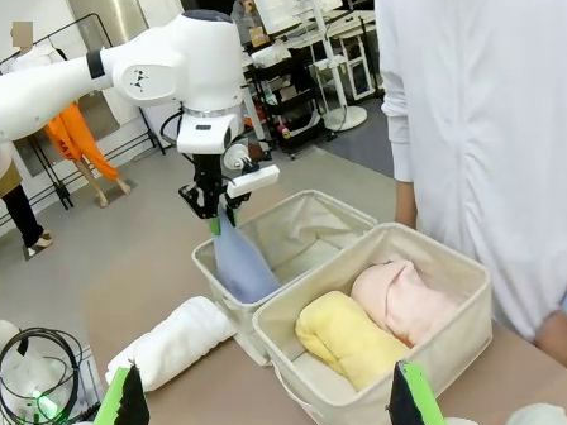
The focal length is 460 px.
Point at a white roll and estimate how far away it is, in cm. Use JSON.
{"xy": [172, 344], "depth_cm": 74.6}
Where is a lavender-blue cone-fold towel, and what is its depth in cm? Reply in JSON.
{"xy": [243, 264], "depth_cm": 77.7}
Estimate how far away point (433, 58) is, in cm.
57.8
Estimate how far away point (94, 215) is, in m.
3.657
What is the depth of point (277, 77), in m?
3.193
